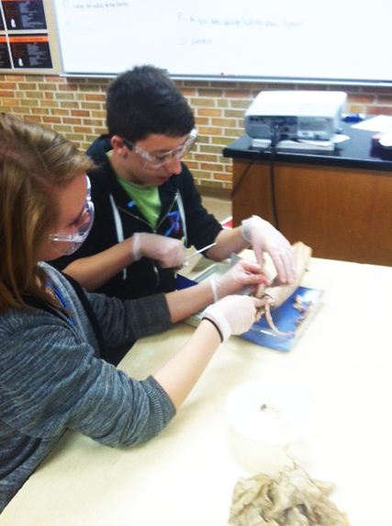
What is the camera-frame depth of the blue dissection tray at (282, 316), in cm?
108.7
